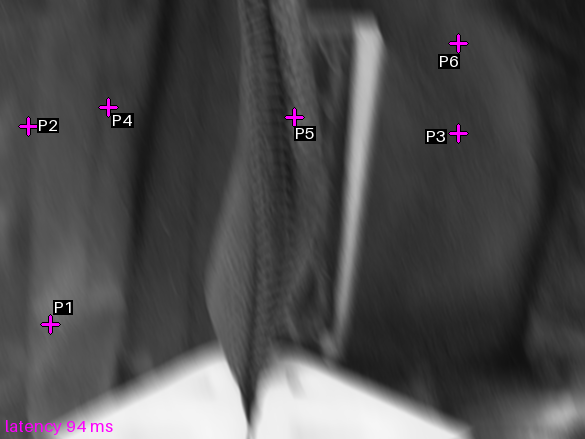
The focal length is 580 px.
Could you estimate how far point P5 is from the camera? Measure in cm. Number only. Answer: 8.0
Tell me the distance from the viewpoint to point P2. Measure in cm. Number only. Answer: 25.8
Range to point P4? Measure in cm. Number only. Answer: 25.0
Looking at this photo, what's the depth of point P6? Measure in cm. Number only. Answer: 23.3
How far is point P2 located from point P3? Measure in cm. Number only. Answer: 19.0
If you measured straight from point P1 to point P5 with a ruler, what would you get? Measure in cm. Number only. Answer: 22.5
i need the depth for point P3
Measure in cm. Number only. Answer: 23.5
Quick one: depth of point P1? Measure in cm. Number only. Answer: 26.5
